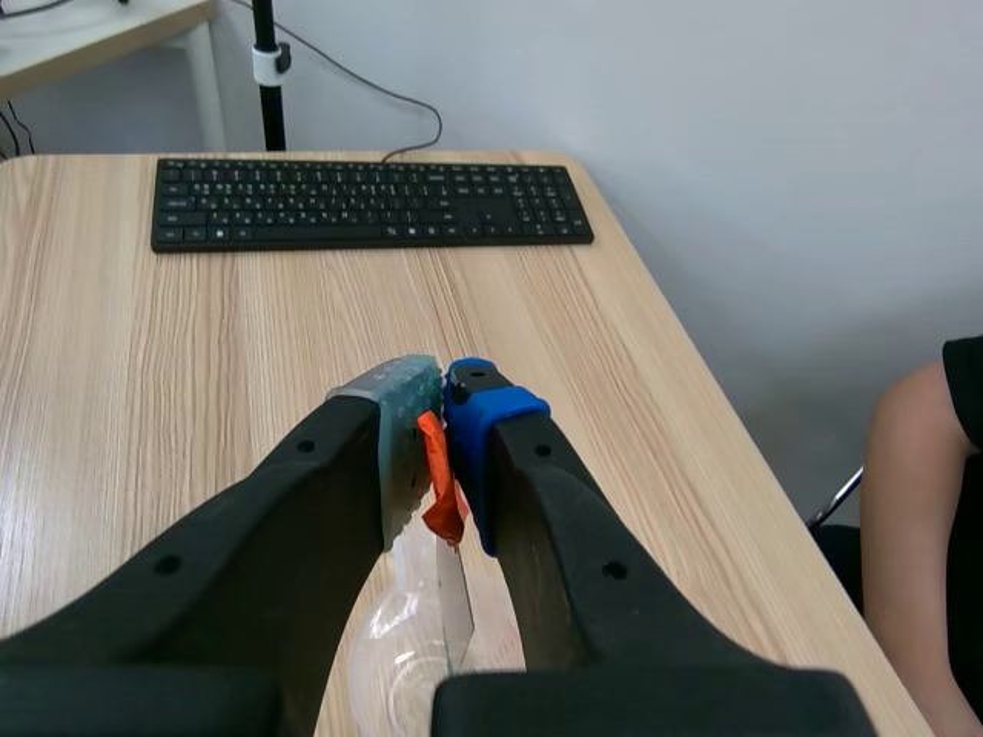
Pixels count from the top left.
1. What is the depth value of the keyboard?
roughly 53.5 cm
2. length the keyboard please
roughly 40.8 cm
